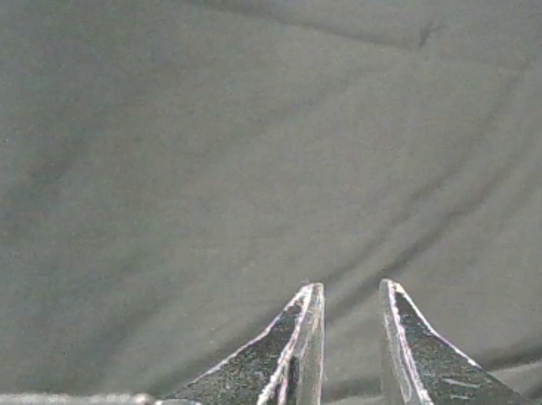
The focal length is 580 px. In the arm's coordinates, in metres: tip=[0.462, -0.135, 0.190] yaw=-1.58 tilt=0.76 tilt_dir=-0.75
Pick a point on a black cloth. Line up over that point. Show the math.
Black cloth: pixel (187, 95)
Spot straight below the gripper: (160, 161)
Offset right in the image ≈ 0.016 m
Offset up in the image ≈ 0.031 m
Image right, in the arm's axes = (cos(yaw), sin(yaw)) = (cos(-1.58), sin(-1.58)) = (-0.009, -1.000)
Image up, in the arm's axes = (-sin(yaw), cos(yaw)) = (1.000, -0.009)
Move = offset right × image right + offset up × image up = 0.016 × (-0.009, -1.000) + 0.031 × (1.000, -0.009) = (0.031, -0.016) m
Goal = tip + move = (0.462, -0.135) + (0.031, -0.016) = (0.493, -0.151) m
Distance to move = √(0.031² + (-0.016)²) = 0.035 m
Lined up to begin with (within 0.02 m)? 0.035 ≥ 0.02, so no
